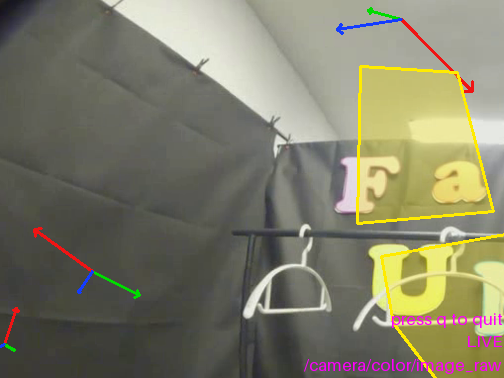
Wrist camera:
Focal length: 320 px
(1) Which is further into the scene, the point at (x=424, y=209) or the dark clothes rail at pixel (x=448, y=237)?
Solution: The point at (x=424, y=209).
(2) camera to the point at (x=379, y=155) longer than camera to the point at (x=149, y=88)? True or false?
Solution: True.
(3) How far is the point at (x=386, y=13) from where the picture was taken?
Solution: 183.2 centimeters.
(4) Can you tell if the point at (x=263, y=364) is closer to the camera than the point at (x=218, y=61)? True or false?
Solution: True.
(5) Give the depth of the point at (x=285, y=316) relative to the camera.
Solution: 119.9 centimeters.
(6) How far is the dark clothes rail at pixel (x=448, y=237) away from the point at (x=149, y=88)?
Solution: 117.5 centimeters.
